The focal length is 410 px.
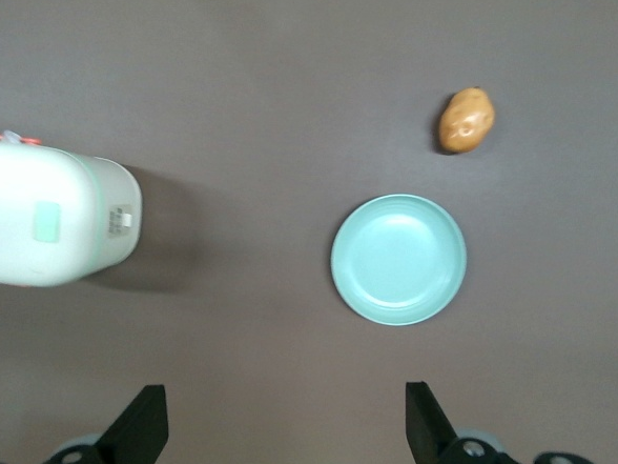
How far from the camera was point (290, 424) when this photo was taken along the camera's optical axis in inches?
25.73

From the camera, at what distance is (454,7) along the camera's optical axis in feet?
1.92

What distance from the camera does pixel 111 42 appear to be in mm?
605

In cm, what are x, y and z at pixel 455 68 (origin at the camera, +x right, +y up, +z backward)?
(21.6, 24.0, -59.4)

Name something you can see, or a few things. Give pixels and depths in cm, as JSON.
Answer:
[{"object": "button", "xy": [47, 221], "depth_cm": 44.8}]

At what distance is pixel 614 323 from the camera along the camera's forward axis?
2.045ft

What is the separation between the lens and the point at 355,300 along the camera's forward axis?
0.61 metres

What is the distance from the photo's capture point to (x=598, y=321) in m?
0.62

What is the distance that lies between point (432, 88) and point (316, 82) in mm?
171

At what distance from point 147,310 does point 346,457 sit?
402 mm

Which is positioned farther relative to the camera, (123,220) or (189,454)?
(189,454)

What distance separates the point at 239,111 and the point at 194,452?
55.6 cm

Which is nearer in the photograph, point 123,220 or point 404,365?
point 123,220

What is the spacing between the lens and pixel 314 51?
23.52 inches

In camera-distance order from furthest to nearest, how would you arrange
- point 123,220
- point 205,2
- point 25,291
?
point 25,291
point 205,2
point 123,220

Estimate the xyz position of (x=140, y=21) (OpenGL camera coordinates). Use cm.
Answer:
(-24.8, 30.9, -60.1)

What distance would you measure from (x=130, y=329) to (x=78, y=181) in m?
0.29

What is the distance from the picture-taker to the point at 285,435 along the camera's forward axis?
656 mm
